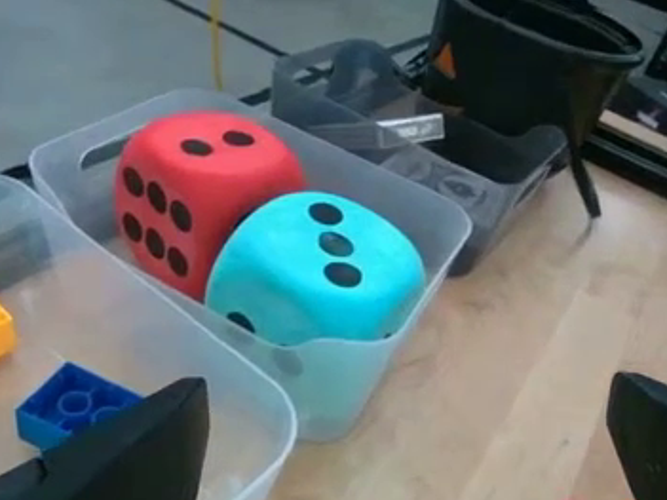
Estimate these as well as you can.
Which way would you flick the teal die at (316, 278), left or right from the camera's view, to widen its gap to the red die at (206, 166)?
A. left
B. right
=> B.
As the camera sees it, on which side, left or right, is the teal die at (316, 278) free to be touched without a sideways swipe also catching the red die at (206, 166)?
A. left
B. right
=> B.
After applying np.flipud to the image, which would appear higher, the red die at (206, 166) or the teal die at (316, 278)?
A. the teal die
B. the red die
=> A.
